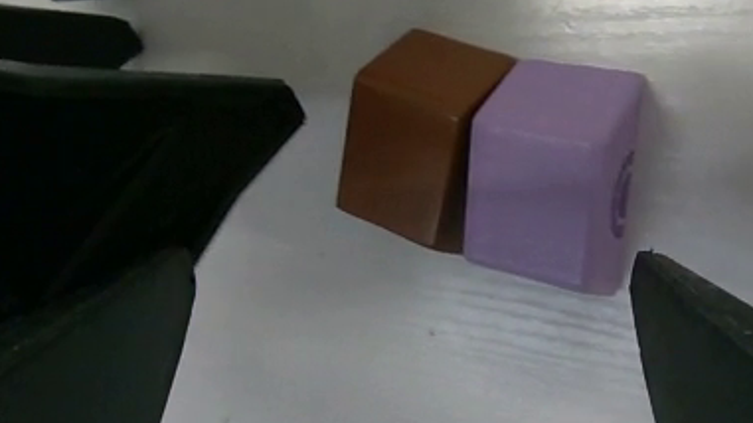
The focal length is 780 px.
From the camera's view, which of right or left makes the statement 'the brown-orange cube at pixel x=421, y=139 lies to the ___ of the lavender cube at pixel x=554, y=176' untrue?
right
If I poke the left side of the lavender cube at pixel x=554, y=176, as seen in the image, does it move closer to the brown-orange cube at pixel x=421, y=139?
no
